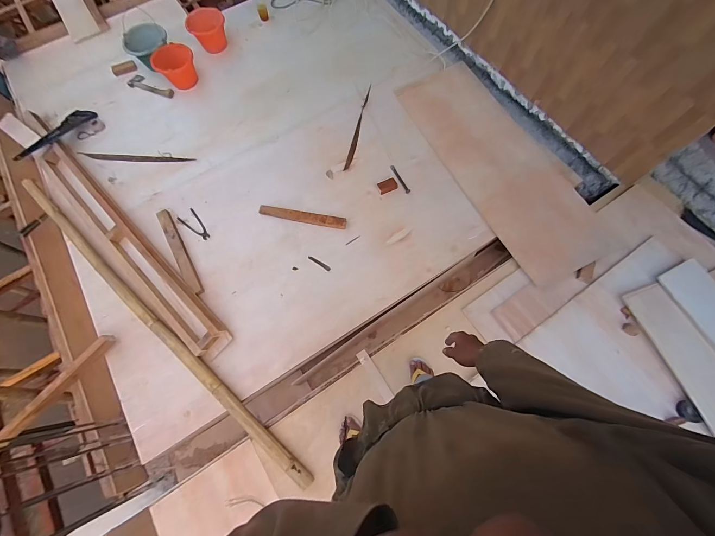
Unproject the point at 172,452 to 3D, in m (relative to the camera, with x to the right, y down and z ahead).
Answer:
(-0.956, 0.958, 1.570)

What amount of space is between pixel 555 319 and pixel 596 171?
35.41 inches

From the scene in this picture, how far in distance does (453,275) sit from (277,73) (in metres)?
1.87

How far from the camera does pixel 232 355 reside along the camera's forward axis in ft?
4.92

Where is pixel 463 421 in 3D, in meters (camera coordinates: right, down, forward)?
(0.115, 0.165, 0.323)

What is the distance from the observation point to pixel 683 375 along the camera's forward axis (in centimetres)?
140.8

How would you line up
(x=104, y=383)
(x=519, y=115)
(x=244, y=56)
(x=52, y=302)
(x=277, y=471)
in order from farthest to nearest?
1. (x=244, y=56)
2. (x=519, y=115)
3. (x=52, y=302)
4. (x=104, y=383)
5. (x=277, y=471)

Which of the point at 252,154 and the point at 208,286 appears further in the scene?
the point at 252,154

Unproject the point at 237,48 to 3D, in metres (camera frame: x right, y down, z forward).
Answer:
(-0.866, -1.597, 2.197)

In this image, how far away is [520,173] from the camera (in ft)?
5.68

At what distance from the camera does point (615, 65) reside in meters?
1.27

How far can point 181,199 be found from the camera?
1.77 meters

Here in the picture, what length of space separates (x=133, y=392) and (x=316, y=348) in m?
0.87

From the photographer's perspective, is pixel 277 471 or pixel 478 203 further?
pixel 478 203

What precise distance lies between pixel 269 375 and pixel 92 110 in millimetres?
2143

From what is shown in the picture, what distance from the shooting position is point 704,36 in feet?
3.20

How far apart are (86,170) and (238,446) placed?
1.84 metres

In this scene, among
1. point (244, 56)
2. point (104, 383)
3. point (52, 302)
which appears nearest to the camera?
point (104, 383)

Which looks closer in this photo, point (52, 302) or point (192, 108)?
point (52, 302)

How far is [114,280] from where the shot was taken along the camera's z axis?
5.166ft

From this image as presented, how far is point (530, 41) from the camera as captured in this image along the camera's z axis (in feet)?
5.06

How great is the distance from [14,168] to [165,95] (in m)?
1.03

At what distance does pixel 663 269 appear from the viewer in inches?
61.49
